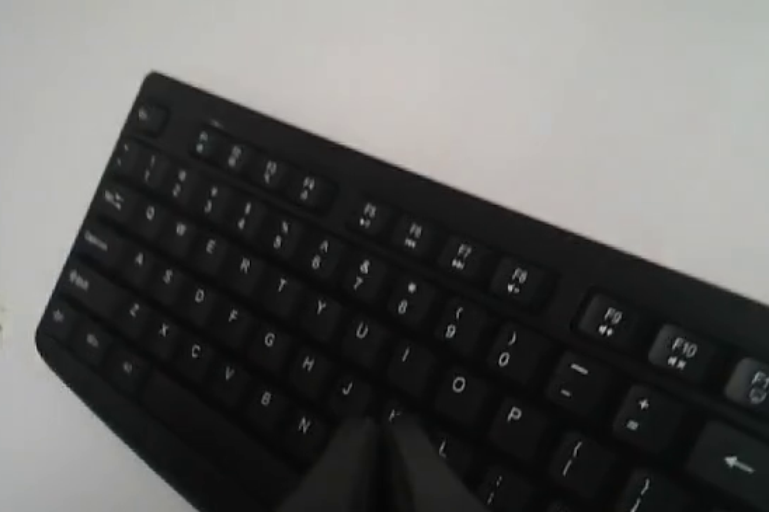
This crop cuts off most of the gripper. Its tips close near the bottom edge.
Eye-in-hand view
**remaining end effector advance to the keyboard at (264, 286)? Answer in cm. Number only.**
13.6

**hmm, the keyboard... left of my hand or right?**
left

